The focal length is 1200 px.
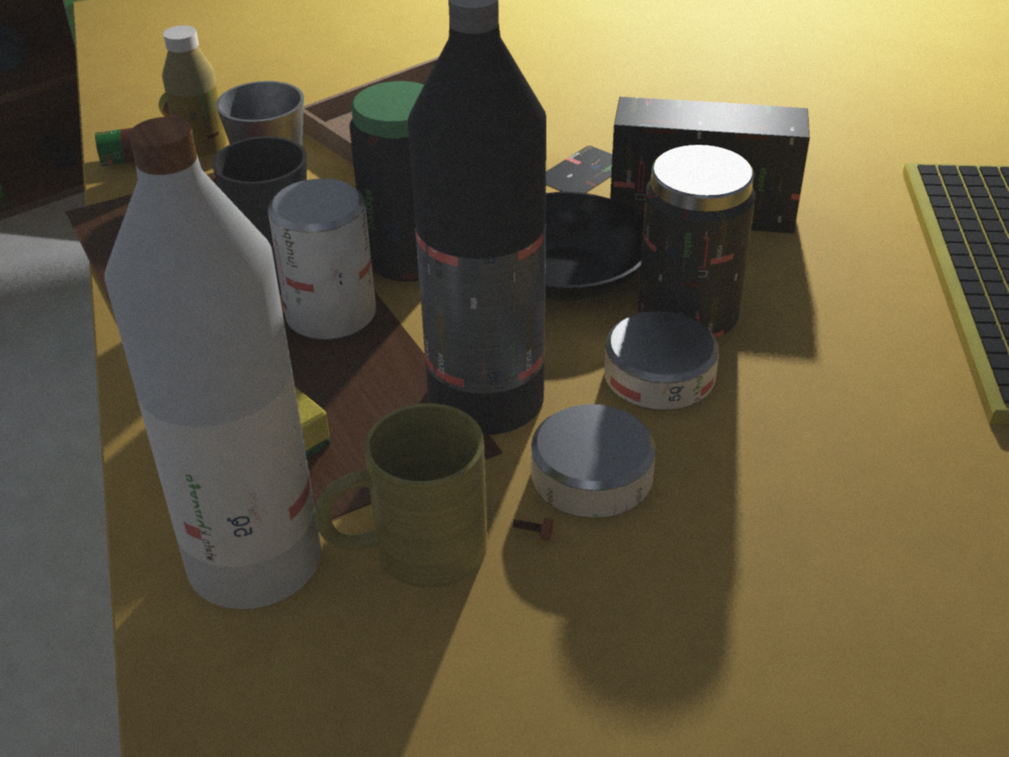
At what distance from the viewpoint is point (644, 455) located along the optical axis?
2.659 feet

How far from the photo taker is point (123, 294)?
61.4 cm

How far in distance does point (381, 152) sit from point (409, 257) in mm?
100

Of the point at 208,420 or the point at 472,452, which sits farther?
the point at 472,452

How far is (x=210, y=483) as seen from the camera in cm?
68.5

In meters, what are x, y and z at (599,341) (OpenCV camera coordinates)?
(0.076, -0.029, 0.962)

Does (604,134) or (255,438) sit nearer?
(255,438)

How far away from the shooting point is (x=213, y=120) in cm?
115.5

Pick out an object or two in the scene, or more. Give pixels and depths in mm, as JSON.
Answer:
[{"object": "bottle", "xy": [192, 92], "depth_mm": 1127}]

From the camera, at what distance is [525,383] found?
2.821 ft

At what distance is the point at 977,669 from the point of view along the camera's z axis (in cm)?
71.6

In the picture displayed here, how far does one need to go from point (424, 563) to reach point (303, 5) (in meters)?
0.947

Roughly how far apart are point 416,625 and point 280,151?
0.450 meters

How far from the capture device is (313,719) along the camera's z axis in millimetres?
696

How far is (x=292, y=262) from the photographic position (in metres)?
0.918

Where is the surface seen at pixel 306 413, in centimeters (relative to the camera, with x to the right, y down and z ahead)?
(-14.0, 2.5, 85.0)

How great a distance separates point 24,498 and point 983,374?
1.322m

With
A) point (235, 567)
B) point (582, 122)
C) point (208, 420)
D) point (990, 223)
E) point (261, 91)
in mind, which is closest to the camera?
point (208, 420)
